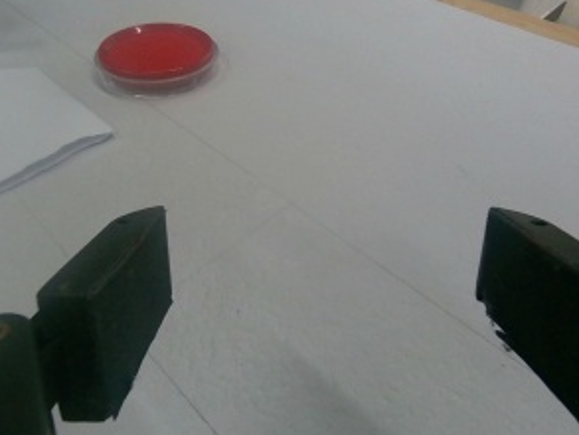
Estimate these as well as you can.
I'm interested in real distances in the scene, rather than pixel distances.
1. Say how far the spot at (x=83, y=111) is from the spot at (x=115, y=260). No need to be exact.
21 centimeters
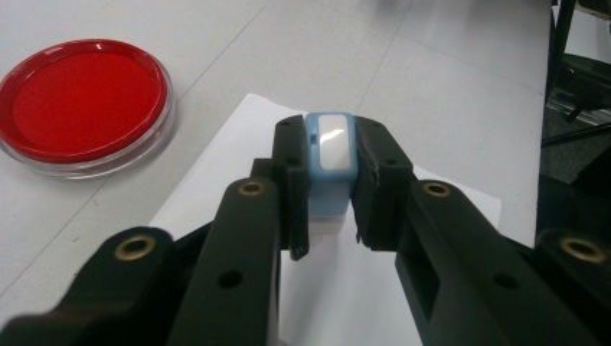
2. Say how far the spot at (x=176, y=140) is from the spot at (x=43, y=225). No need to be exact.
7 centimeters
